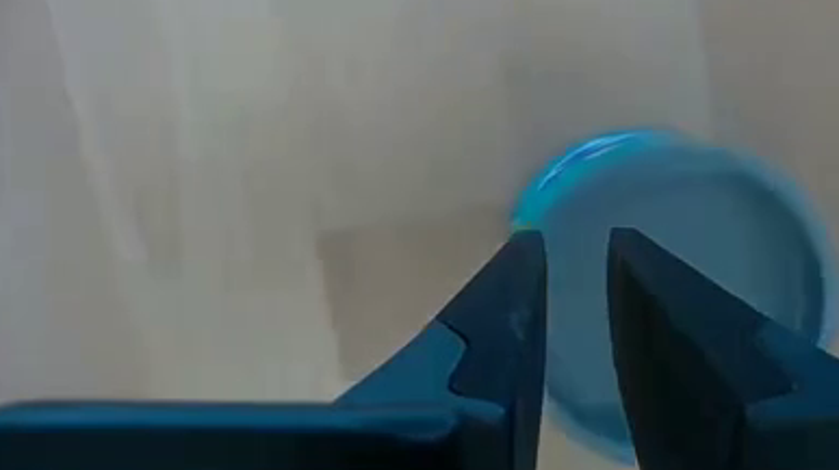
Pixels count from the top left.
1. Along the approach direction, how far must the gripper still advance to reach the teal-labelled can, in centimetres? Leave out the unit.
4.5
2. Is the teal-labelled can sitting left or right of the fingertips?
right
